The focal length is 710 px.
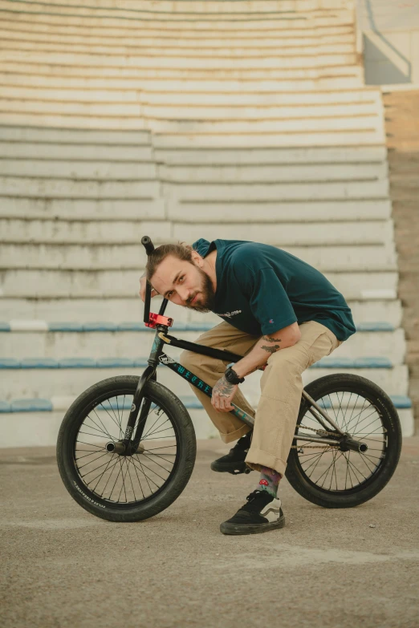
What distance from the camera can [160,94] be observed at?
844 cm

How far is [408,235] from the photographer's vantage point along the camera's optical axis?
6.40m

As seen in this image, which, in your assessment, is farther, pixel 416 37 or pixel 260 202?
pixel 416 37

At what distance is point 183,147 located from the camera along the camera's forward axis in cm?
752

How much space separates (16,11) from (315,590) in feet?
30.8

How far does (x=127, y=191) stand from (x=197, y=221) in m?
0.75

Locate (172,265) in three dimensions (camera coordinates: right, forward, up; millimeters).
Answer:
(-133, 2539, 171)

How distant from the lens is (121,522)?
265 centimetres

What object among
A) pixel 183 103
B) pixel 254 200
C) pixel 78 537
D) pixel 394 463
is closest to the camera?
pixel 78 537

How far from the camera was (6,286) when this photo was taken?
554cm

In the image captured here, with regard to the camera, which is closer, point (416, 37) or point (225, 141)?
point (225, 141)

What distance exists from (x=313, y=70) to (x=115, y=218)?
4.10m

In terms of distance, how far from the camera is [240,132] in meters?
7.67

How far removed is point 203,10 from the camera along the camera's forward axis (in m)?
10.1

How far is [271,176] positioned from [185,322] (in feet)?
7.97

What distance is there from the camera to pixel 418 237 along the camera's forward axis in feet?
20.9

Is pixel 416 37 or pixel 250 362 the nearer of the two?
pixel 250 362

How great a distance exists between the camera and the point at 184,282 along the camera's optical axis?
255cm

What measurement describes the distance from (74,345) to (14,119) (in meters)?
3.70

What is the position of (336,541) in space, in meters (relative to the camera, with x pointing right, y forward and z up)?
(0.42, 2.33, -0.74)

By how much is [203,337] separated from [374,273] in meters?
3.11

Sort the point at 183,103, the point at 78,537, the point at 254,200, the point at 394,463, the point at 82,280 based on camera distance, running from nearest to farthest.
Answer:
the point at 78,537 < the point at 394,463 < the point at 82,280 < the point at 254,200 < the point at 183,103

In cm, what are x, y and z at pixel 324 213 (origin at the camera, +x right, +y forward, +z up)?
(106, 659, 93)
